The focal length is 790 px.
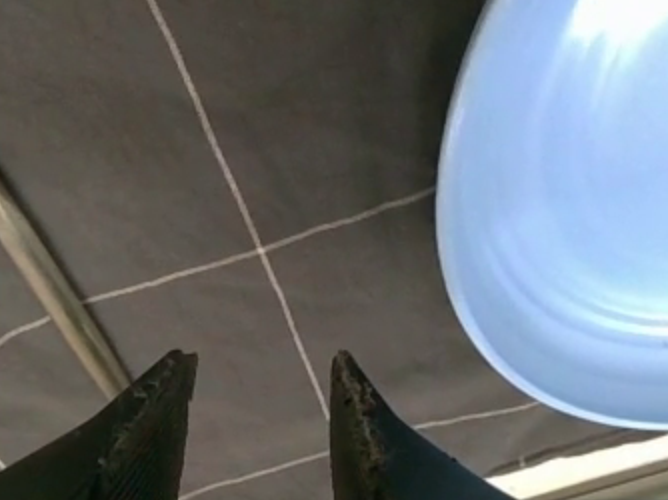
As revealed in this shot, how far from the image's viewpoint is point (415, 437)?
103 millimetres

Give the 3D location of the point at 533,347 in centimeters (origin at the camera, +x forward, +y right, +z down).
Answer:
(20.8, 5.2, 2.6)

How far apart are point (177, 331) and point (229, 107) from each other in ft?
0.22

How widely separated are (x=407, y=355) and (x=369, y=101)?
85 millimetres

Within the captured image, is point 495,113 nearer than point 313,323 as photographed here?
Yes

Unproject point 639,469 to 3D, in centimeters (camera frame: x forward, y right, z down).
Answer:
(30.3, 11.6, 8.4)

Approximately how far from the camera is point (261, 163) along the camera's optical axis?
0.18m

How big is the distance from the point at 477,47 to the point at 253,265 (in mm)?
81

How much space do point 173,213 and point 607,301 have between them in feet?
0.40

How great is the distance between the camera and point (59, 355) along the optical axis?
0.21m

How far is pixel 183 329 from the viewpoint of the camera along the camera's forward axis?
0.21 metres

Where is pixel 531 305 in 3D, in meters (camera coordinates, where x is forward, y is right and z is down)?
(0.207, 0.051, 0.014)

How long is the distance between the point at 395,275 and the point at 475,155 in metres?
0.05

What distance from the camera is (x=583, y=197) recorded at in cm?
19.8

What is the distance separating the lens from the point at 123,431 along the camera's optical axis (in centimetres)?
10.1

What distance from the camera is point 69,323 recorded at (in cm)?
19.6

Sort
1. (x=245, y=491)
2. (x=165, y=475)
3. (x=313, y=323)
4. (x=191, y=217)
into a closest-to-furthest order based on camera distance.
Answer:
(x=165, y=475), (x=191, y=217), (x=313, y=323), (x=245, y=491)

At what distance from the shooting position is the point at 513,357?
203 millimetres

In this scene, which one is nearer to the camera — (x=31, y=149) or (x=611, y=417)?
(x=31, y=149)

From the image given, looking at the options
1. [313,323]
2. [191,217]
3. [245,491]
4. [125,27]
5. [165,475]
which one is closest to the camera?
[165,475]

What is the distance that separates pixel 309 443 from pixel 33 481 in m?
0.17

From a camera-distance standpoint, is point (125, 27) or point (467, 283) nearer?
point (125, 27)

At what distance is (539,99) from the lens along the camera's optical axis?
0.17m
